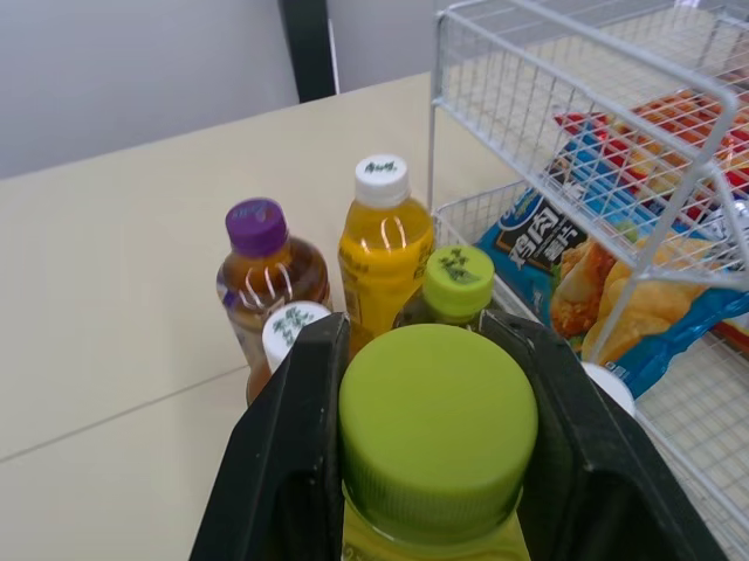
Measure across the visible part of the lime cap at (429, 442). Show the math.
True span ≈ 2.7 cm
Edge pixels: (343, 442), (535, 442)
Span in pixels = 535 − 343 = 192 px
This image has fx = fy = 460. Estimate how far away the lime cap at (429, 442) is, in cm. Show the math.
Distance = focal length × true span / span in pixels = 460 × 2.7 / 192 = 6.5 cm
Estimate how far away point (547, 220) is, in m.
0.317
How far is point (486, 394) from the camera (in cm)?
7.0
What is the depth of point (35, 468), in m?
0.311
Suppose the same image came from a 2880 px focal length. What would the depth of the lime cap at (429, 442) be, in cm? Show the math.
Distance = focal length × true span / span in pixels = 2880 × 2.7 / 192 = 40.5 cm
